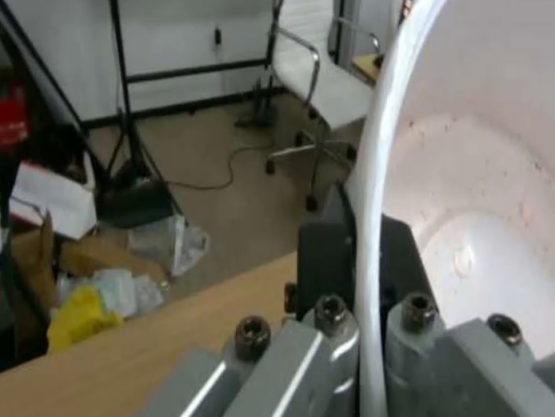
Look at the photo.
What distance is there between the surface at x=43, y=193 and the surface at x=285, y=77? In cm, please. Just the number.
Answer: 123.7
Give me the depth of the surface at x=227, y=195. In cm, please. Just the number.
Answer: 236.7
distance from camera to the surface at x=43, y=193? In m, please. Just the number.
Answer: 1.671
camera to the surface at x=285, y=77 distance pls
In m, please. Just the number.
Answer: 2.195
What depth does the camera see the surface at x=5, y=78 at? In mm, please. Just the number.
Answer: 2375
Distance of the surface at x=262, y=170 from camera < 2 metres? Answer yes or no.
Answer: No
